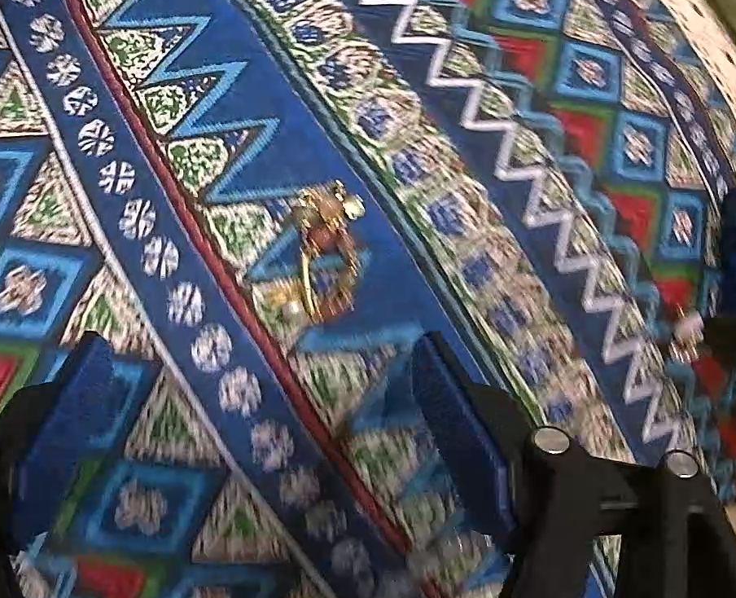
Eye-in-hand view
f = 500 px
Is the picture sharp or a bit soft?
It's a bit soft and grainy, though the main shapes and colours are still clear.
Check which of the spot at pixel (186, 301) and the spot at pixel (35, 465) is farther from the camera.
the spot at pixel (186, 301)
Camera distance of the spot at pixel (305, 20)?
0.143 meters
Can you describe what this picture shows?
A gripper with blue fingertips is open above a colourful patterned cloth, on which a small gold and brown ornamental item is lying.
What's the distance from my viewpoint to the spot at pixel (77, 580)?
0.114 meters
How far does the spot seen at (324, 256) lie from the point of view of this shot?
0.138 meters
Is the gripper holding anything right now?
No, its jaws are open with nothing held between them.
